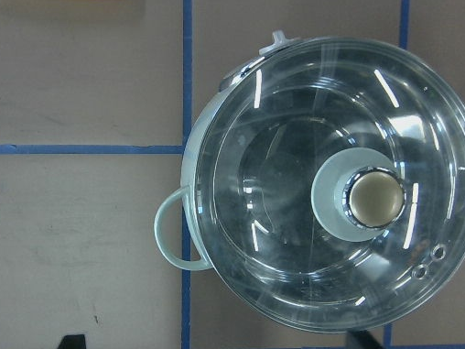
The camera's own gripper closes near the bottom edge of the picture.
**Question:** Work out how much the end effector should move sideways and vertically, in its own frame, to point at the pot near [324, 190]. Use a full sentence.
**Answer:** In the end effector's frame, pointing the fingers straight at the pot near [324, 190] calls for a shift of 9.2cm to the right and 4.1cm up.

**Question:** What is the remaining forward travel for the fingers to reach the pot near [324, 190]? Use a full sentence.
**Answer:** Projected onto the approach axis, the distance from the fingertips to the pot near [324, 190] comes to 14.9cm.

